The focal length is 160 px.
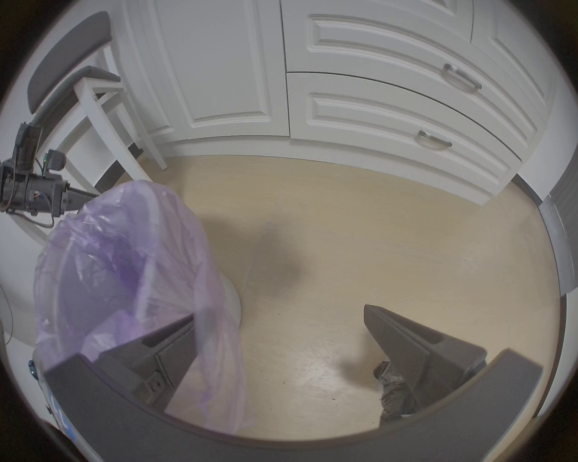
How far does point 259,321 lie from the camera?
10.51 inches

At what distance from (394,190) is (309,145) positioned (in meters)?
0.290

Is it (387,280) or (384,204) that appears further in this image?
(384,204)

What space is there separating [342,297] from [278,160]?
445 millimetres

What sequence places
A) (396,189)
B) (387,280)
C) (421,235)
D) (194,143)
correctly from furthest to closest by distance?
1. (194,143)
2. (396,189)
3. (421,235)
4. (387,280)

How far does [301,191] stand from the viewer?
41.7cm

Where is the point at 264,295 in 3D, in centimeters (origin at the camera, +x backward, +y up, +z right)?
(-29.1, -12.6, -4.8)

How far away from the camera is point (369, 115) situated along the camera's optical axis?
0.300 metres

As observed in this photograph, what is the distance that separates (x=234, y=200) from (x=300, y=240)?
21.8 centimetres

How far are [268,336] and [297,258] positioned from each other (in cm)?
16.4

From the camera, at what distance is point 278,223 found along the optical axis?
1.219 feet

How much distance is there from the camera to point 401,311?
0.826 ft

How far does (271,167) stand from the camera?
0.477 m

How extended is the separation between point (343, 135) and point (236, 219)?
1.183ft

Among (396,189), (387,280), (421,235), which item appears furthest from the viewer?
(396,189)

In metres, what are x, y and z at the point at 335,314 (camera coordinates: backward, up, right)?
(-0.264, -0.155, 0.087)

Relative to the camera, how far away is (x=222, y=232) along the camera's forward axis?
0.367 meters

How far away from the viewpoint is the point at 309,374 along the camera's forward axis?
0.213 m

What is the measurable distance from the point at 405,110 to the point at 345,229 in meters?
0.328

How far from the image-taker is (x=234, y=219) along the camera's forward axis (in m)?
0.385

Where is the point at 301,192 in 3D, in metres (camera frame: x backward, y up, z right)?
(-0.417, 0.107, 0.036)

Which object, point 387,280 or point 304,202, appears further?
point 304,202
